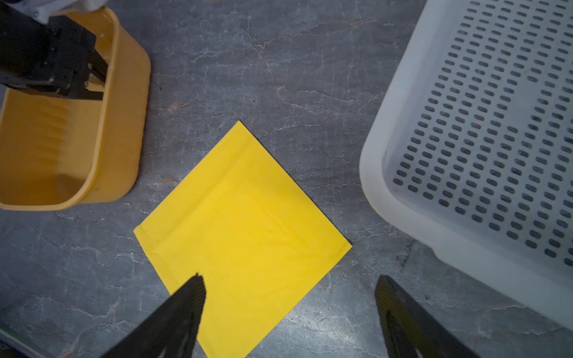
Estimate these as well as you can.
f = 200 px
Work out which of the spot at pixel (437, 152) and the spot at pixel (195, 186) is closer to the camera.
Answer: spot at pixel (437, 152)
How far is the spot at pixel (498, 87) from me, looking through this camera? I need it in mm. Leave out the unit.
Answer: 216
Now determine: the spot at pixel (295, 201) or the spot at pixel (54, 123), which is farther from the camera?
Answer: spot at pixel (54, 123)
